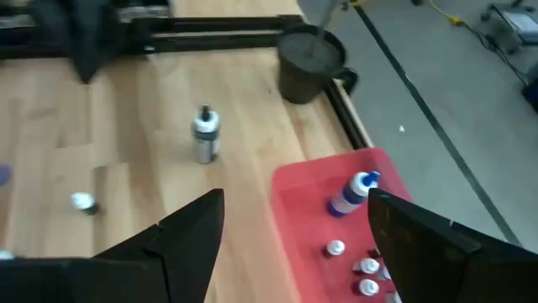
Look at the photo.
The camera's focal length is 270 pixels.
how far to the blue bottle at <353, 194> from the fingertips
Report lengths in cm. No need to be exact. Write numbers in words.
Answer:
twenty-six centimetres
